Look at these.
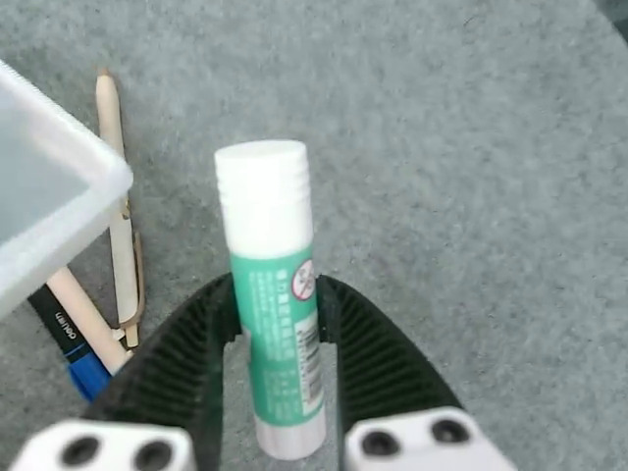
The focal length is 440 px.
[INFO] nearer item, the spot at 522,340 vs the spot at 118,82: The spot at 118,82
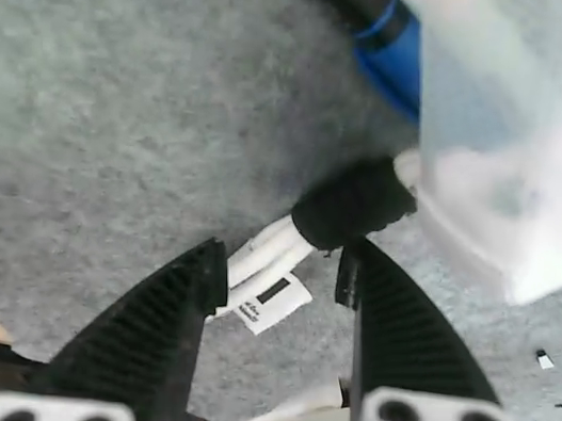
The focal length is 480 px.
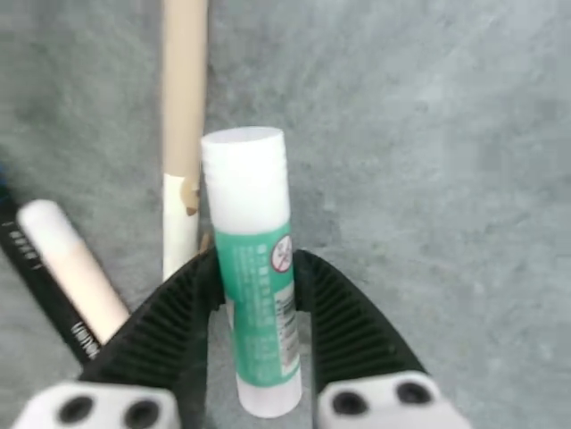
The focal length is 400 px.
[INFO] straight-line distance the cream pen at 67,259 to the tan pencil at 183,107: 5.9 centimeters
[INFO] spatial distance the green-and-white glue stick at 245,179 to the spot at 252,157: 0.6 centimeters
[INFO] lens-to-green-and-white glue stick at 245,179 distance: 10.5 centimeters
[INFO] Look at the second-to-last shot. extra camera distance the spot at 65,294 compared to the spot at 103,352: 6.8 centimeters
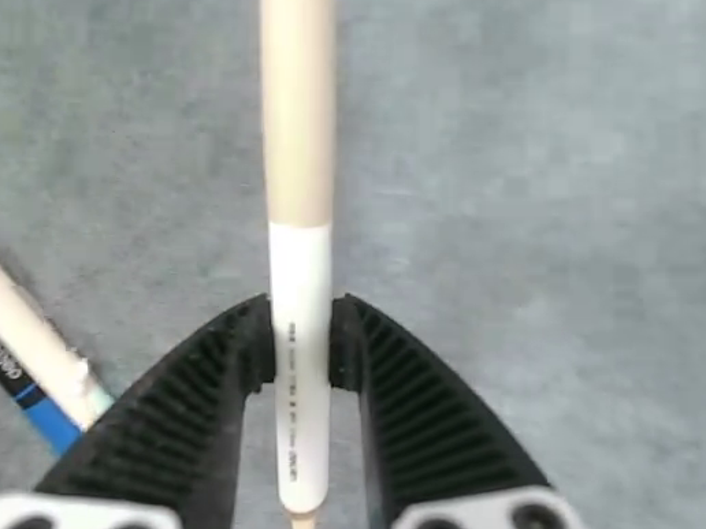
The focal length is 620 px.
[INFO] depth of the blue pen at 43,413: 18.4 centimeters
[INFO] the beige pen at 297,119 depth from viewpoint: 10.4 centimeters
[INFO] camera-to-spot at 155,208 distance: 16.7 centimeters
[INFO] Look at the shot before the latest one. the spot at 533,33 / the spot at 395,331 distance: 8.8 centimeters
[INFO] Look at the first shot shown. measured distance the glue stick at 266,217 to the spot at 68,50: 18.7 centimeters
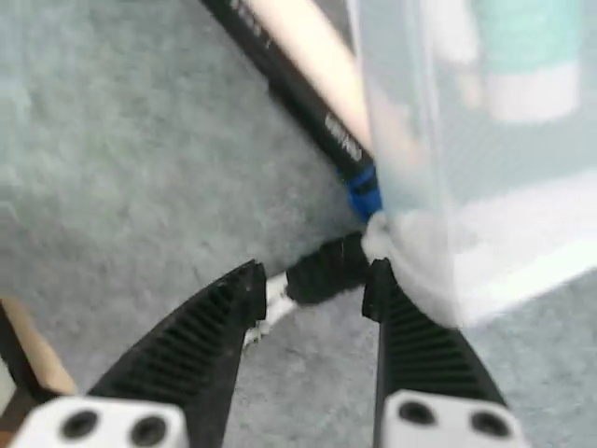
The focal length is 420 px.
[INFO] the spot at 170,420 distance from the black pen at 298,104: 7.6 centimeters
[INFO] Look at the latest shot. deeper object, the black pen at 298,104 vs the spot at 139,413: The black pen at 298,104
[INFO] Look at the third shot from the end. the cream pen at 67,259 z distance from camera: 12.4 centimeters
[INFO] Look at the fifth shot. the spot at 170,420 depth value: 7.3 centimeters
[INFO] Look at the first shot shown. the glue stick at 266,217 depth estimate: 11.0 centimeters
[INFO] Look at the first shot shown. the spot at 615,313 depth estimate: 30.7 centimeters
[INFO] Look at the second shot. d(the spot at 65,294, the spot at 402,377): 11.7 centimeters
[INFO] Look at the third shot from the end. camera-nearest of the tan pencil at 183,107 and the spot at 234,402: The tan pencil at 183,107
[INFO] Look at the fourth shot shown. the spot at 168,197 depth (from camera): 16.5 centimeters
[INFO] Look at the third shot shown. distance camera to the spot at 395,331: 9.5 centimeters
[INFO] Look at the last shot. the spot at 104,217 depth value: 13.9 centimeters
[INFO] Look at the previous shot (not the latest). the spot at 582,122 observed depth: 15.9 centimeters
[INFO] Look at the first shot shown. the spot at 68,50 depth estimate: 22.9 centimeters
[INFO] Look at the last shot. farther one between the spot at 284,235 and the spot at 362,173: The spot at 284,235
